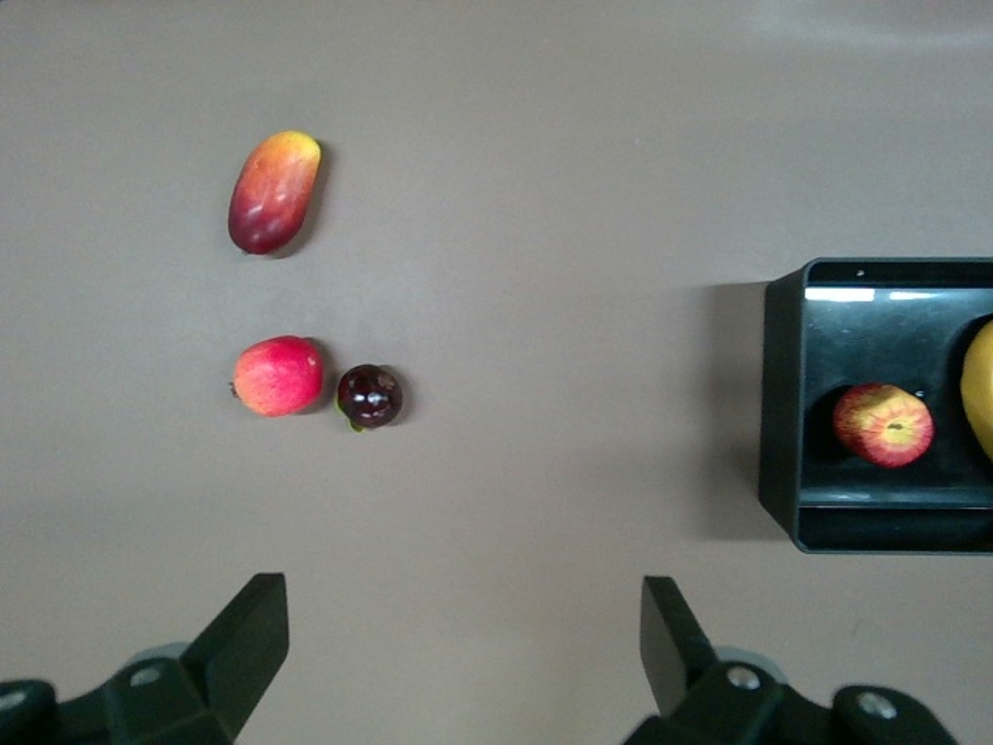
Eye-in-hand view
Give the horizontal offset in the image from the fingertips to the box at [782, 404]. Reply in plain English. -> 25.5 centimetres to the right to line up with the box at [782, 404].
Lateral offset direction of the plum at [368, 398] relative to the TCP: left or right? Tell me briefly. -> left
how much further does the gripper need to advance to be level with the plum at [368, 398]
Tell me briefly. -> The plum at [368, 398] is 38.8 centimetres ahead.
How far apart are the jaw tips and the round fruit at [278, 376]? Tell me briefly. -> Distance is 42.5 centimetres.
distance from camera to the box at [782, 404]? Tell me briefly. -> It's roughly 52.3 centimetres from the lens.
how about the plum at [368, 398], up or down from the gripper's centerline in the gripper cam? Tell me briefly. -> Up, as the camera sees it.
